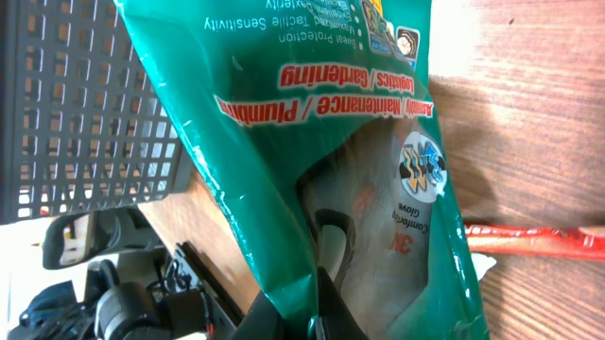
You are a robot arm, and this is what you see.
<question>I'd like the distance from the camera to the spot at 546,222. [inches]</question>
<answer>Approximately 8in</answer>
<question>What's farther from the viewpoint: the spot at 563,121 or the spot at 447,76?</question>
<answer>The spot at 447,76</answer>
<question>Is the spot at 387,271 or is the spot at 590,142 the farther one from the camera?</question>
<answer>The spot at 590,142</answer>
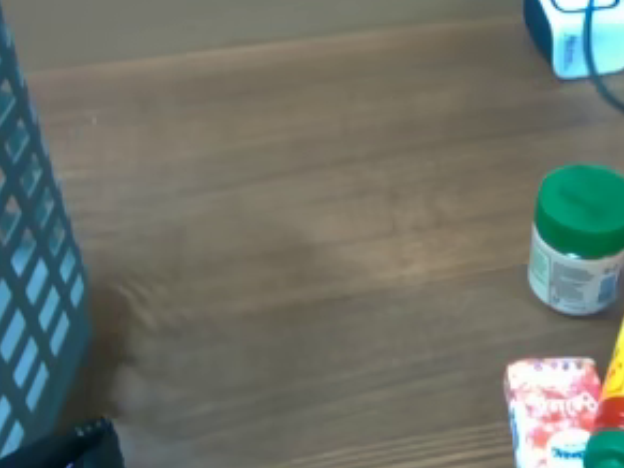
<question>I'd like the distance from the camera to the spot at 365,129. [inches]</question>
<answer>Approximately 25in</answer>
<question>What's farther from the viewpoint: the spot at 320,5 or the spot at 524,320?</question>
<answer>The spot at 320,5</answer>
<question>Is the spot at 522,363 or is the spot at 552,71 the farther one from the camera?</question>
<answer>The spot at 552,71</answer>
